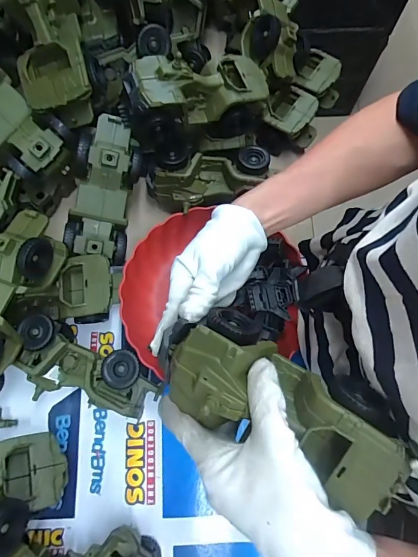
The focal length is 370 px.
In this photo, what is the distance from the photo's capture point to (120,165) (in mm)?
473

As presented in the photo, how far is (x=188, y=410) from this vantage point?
0.998ft

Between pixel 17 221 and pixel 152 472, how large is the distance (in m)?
0.347

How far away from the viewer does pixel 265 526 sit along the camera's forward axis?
0.774ft

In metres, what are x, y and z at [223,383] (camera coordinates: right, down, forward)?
(0.011, 0.078, 0.279)

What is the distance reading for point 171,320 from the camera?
0.324 metres

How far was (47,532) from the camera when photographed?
44.7cm

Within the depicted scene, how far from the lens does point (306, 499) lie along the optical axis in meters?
0.235

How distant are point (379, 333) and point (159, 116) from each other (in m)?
0.343

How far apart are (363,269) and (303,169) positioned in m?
0.115

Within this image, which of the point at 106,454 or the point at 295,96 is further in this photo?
the point at 295,96

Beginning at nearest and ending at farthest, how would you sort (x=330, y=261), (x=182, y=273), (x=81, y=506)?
(x=182, y=273)
(x=330, y=261)
(x=81, y=506)

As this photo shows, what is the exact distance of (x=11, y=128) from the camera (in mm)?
437

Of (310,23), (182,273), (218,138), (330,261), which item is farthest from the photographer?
(310,23)

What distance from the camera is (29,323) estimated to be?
0.442 m

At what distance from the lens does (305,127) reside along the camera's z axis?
54.1 cm

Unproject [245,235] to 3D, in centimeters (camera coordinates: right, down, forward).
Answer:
(3.4, -3.9, 34.0)

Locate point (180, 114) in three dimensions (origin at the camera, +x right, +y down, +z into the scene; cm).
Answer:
(-3.4, -19.8, 45.1)

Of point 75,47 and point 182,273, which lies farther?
point 75,47

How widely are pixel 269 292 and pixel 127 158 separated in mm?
252

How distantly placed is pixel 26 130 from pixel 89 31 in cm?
18.8

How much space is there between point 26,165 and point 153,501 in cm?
43.5

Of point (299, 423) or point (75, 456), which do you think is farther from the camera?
point (75, 456)
